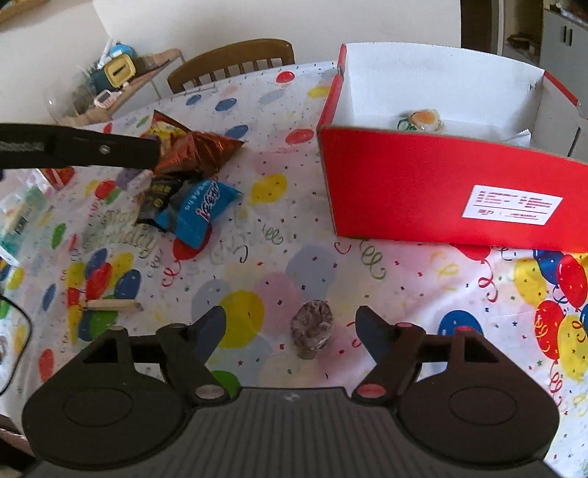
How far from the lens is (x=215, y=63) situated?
0.75 meters

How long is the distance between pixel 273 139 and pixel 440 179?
243 mm

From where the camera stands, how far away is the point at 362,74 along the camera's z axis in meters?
0.28

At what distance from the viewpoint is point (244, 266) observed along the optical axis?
23.4cm

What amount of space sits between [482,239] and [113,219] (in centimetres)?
43.1

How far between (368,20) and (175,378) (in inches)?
50.27

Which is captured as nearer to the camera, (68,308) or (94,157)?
(94,157)

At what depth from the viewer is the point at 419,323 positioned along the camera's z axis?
0.17 metres

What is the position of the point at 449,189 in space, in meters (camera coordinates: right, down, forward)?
(0.101, -0.036, 0.152)

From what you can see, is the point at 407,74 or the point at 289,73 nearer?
the point at 407,74

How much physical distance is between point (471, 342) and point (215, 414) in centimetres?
8.0

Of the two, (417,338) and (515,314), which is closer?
(417,338)

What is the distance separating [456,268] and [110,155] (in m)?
0.24

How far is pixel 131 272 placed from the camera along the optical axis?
262 millimetres

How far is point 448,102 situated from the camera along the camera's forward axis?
0.27 meters

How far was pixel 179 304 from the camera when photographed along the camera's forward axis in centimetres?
22.6

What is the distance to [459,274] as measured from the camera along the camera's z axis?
181 mm

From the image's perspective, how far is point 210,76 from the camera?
2.618 feet

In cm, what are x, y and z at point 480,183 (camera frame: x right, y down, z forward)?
(11.8, -3.9, 13.9)

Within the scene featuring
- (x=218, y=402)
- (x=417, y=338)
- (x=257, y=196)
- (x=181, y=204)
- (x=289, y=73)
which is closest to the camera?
(x=218, y=402)

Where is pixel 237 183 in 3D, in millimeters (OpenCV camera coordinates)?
(-59, -70, 300)

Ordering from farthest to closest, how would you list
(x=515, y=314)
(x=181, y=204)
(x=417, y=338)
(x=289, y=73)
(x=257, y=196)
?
1. (x=289, y=73)
2. (x=257, y=196)
3. (x=181, y=204)
4. (x=515, y=314)
5. (x=417, y=338)

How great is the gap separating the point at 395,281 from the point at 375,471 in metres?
0.17
